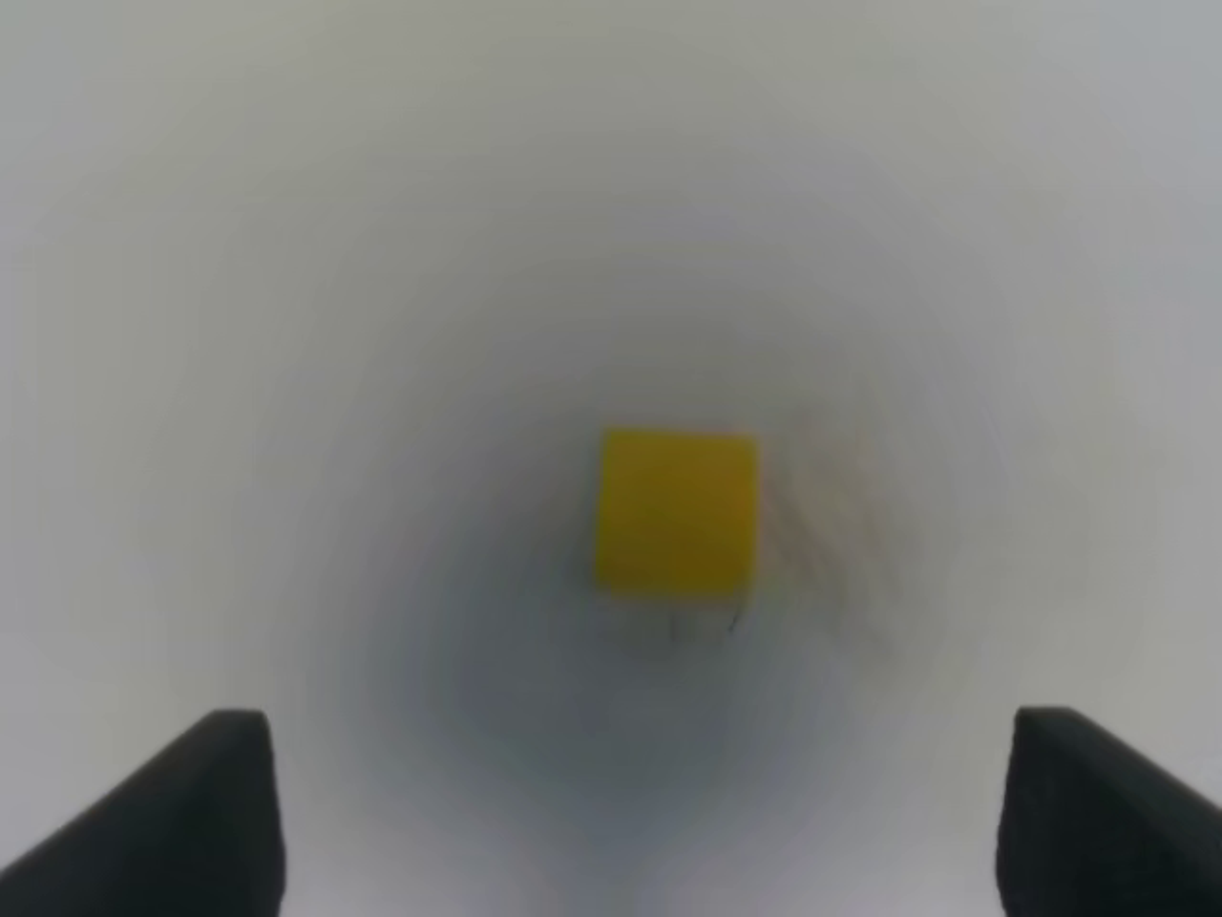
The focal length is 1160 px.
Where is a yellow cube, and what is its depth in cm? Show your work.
Location: (676, 497)
Endpoints: (672, 597), (681, 435)
Size in the image = √((681 − 672)² + (597 − 435)²) = 162 px
Real size ≈ 4.2 cm
Depth = focal length × real size ÷ size in the image = 1160 × 4.2 ÷ 162 = 30.1 cm
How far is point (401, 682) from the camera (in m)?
0.289
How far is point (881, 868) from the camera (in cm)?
27.9
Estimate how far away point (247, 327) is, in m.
0.308
